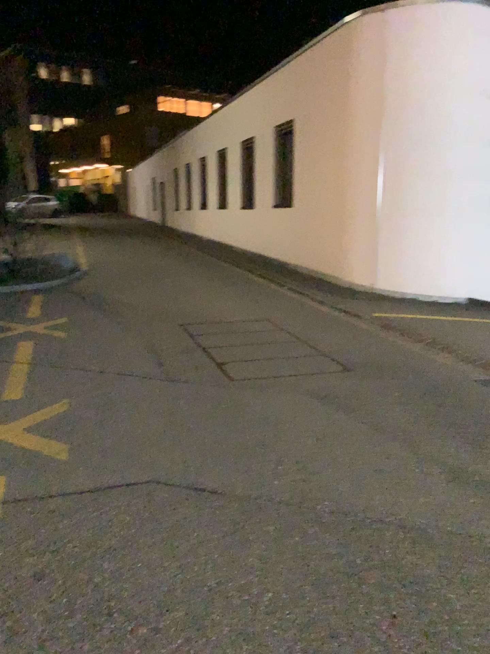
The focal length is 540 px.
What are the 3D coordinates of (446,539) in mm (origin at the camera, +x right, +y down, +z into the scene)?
(943, 1019, 2523)

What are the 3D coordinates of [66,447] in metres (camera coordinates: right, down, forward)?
(-1.08, 0.77, 3.30)

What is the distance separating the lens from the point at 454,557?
240cm

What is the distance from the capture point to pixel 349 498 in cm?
285

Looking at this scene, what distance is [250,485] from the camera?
9.66 feet

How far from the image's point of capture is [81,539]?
244cm

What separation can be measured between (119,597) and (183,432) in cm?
153

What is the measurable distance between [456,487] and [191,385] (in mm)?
2226

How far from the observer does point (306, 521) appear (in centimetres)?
264

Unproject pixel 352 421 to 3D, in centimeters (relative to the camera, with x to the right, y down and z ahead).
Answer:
(77, 72, 385)

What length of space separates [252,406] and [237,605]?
2.06 m

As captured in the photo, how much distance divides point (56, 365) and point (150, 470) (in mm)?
2142

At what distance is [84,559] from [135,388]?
2.10 meters

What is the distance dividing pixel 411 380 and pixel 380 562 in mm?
2681

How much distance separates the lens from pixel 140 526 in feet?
8.36

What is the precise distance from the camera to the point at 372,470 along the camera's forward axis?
3.15 m

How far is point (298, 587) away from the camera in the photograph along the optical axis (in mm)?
2178

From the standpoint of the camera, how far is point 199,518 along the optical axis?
2629mm
